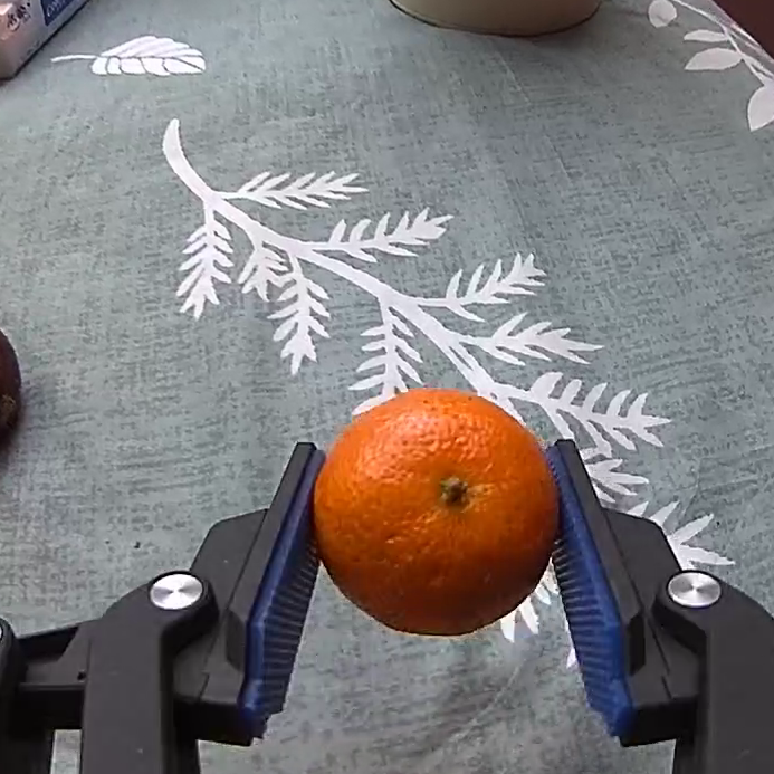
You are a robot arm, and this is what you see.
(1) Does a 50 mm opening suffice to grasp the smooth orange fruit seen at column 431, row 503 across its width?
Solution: Yes
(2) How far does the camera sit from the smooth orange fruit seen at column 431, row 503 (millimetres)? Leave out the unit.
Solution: 94
